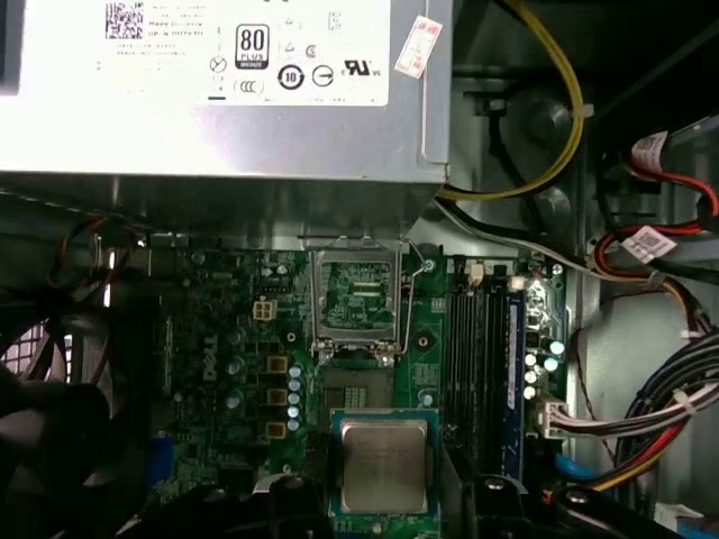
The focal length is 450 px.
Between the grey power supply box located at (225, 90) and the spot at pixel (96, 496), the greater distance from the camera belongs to the spot at pixel (96, 496).
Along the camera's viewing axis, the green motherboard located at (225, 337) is 10.0 inches out.
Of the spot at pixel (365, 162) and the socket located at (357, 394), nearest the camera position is the spot at pixel (365, 162).
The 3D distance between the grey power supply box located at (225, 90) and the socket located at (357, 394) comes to 7.2 inches.
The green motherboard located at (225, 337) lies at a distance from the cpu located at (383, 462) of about 5.4 inches.
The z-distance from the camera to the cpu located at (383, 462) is 5.9 inches.
